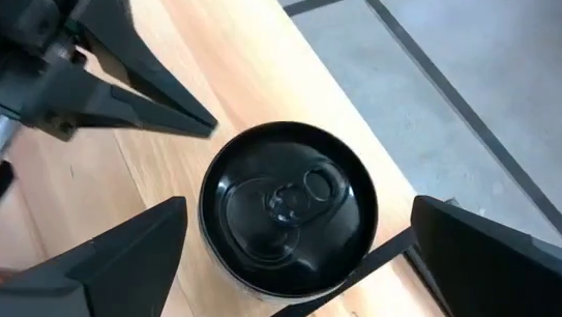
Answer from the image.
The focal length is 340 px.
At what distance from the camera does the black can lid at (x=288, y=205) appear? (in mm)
About 138 millimetres

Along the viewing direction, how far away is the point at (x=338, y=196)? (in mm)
About 143 millimetres

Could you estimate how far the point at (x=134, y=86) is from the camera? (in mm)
About 174 millimetres

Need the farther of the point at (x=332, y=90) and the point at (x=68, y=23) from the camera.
The point at (x=332, y=90)

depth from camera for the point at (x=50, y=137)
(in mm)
About 406 millimetres

